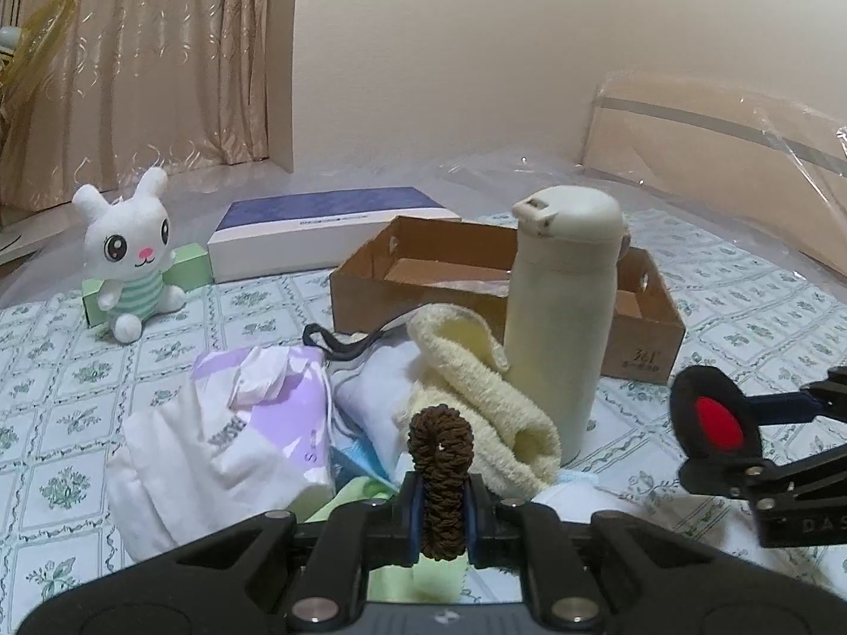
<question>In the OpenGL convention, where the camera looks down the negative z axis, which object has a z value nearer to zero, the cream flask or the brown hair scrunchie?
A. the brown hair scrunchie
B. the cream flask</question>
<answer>A. the brown hair scrunchie</answer>
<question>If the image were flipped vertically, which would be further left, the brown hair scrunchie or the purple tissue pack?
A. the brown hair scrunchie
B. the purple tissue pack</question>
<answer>B. the purple tissue pack</answer>
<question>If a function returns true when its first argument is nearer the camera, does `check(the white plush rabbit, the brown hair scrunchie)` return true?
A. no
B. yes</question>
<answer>A. no</answer>
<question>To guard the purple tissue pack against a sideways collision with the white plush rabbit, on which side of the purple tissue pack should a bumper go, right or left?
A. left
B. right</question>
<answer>A. left</answer>
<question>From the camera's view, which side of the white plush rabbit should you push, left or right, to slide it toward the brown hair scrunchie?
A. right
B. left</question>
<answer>B. left</answer>
